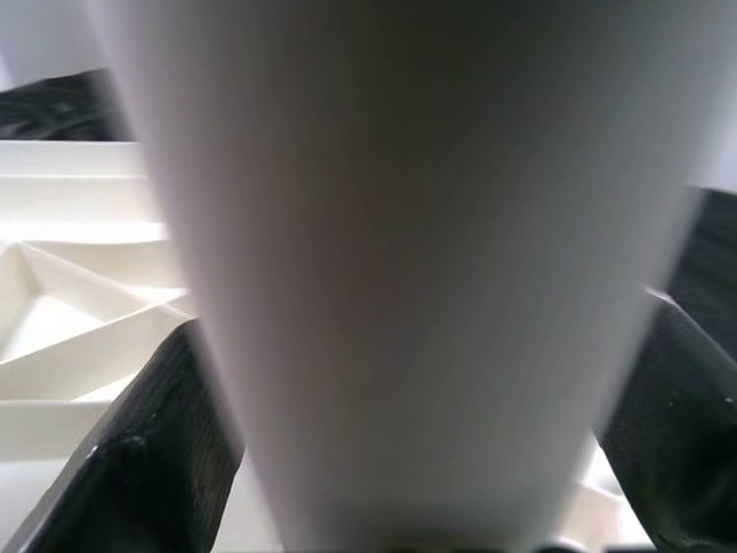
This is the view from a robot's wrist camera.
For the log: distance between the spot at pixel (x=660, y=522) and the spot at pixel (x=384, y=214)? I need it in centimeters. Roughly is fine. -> about 6 cm
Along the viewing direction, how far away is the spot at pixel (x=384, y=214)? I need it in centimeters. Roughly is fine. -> about 5 cm
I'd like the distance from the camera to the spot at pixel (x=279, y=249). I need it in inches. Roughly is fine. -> about 2 in
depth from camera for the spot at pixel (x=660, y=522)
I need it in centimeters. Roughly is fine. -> about 7 cm
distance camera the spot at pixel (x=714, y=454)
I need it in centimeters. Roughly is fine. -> about 6 cm
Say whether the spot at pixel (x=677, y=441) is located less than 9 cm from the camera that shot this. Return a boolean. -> true
